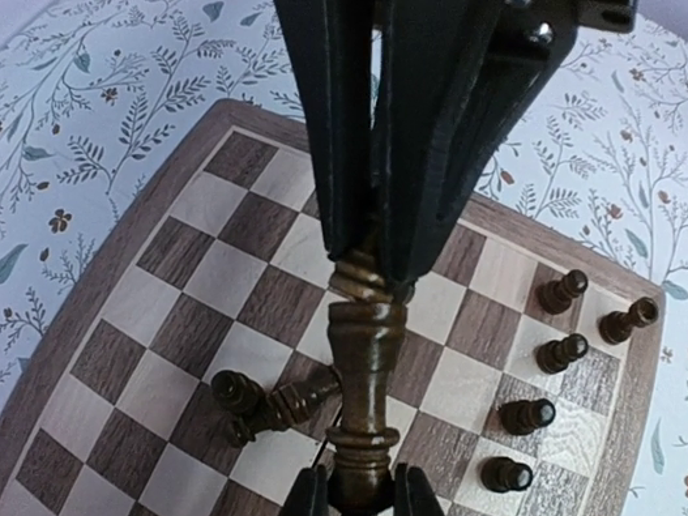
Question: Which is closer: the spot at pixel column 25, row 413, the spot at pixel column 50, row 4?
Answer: The spot at pixel column 25, row 413

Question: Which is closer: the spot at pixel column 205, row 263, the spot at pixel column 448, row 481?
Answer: The spot at pixel column 448, row 481

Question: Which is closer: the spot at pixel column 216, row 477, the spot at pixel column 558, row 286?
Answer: The spot at pixel column 216, row 477

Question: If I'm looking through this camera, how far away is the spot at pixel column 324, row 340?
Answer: Approximately 189mm

